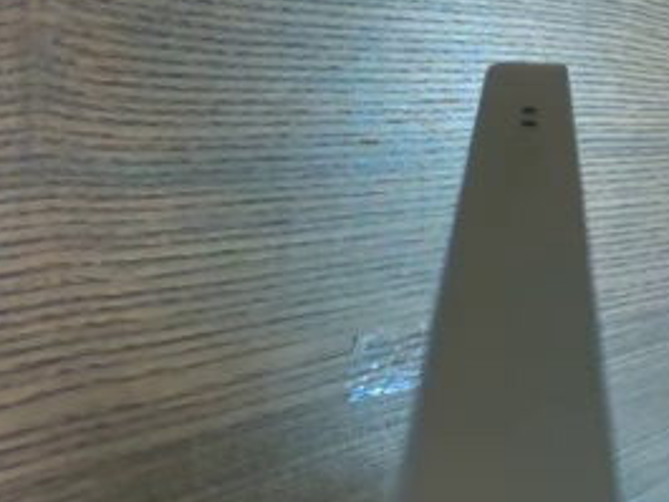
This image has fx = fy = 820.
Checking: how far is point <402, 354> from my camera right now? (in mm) 204 mm.
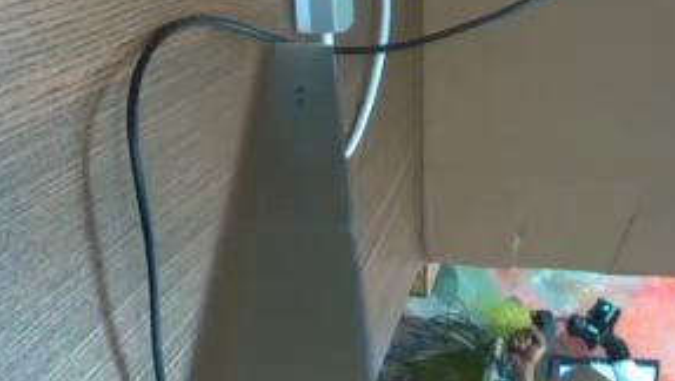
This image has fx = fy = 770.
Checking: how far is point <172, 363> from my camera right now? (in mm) 325 mm.
